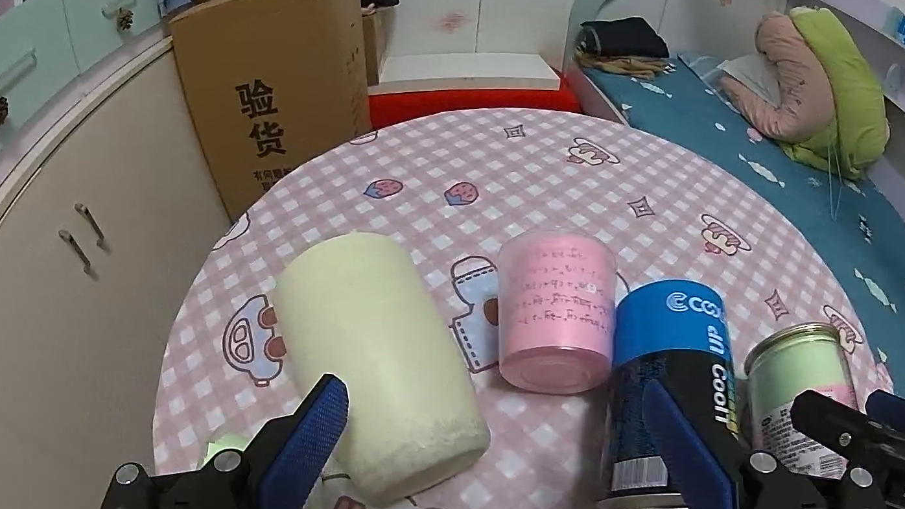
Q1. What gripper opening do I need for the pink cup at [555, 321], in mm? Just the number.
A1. 58

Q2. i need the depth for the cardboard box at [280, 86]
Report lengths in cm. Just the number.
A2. 77.3

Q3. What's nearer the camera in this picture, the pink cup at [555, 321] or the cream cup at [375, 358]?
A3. cream cup

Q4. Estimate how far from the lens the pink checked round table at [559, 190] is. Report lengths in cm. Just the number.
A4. 33.3

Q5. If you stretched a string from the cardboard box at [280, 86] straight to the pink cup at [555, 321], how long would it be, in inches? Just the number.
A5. 36.3

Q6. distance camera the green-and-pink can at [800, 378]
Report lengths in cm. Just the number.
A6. 15.6

